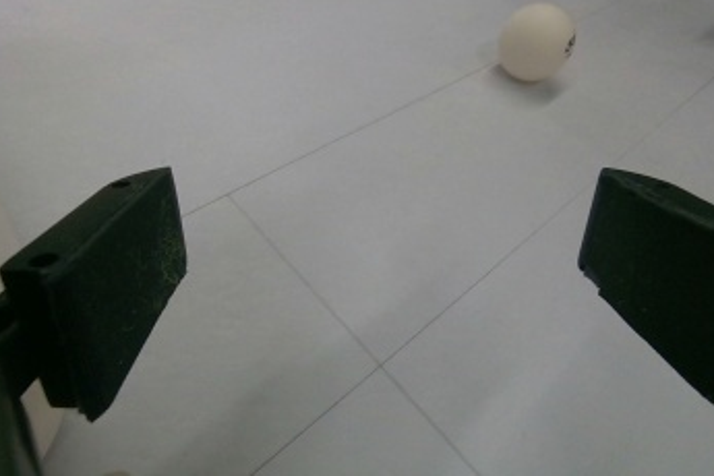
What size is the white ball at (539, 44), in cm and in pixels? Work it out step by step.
True span: about 3.6 cm
Edges: (512, 17), (560, 65)
Apparent span = sqrt((560 - 512)^2 + (65 - 17)^2) = 68 px
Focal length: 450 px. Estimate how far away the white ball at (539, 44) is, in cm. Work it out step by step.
Depth = focal length * true span / apparent span = 450 * 3.6 / 68 = 23.8 cm
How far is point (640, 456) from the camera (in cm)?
13.3
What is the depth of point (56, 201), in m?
0.170
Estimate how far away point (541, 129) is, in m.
0.231
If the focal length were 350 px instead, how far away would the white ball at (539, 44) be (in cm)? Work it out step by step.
Depth = focal length * true span / apparent span = 350 * 3.6 / 68 = 18.5 cm
